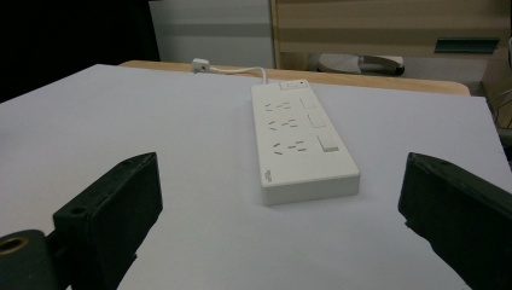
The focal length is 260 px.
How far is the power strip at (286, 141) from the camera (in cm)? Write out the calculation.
Actual span: about 8.3 cm
Opposite edges: (257, 145), (339, 135)
Span in the image = sqrt((339 - 257)^2 + (145 - 135)^2) = 83 px
Depth = focal length * actual span / span in the image = 260 * 8.3 / 83 = 26.0 cm
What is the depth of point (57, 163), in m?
0.328
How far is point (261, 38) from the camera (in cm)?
152.1
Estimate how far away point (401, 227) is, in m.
0.202
